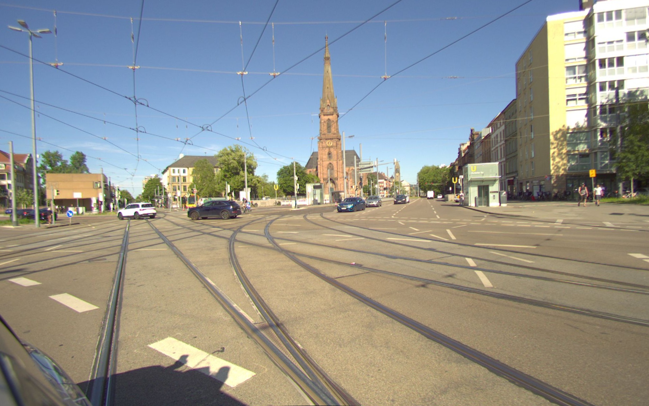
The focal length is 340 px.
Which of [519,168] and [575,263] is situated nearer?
[575,263]

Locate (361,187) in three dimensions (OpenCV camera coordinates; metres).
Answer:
(6.20, -2.00, 50.13)

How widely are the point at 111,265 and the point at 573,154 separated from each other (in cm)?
5080

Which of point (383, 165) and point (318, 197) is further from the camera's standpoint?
point (318, 197)

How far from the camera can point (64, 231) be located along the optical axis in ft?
74.3

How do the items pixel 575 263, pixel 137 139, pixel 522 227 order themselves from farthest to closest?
pixel 137 139 > pixel 522 227 > pixel 575 263

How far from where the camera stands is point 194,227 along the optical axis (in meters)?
22.2

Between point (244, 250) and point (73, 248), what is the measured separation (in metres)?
7.33

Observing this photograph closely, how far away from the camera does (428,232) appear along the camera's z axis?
46.9ft

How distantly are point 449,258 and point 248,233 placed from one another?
35.7 ft

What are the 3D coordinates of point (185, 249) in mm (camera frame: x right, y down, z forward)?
(-4668, 1608, 11766)

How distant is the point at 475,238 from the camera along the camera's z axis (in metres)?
11.9

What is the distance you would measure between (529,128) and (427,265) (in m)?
54.0

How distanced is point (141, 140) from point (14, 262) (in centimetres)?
1246

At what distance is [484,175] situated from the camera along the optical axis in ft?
111

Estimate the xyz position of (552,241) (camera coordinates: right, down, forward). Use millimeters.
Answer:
(7194, 1188, 10399)

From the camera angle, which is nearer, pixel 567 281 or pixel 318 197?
pixel 567 281

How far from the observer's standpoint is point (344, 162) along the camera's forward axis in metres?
40.6

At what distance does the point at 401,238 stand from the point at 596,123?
139ft

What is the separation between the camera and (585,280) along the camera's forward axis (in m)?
5.89

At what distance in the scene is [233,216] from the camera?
28.2 m

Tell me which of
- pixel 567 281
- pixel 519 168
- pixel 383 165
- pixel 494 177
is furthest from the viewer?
pixel 519 168

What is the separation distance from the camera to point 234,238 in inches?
596
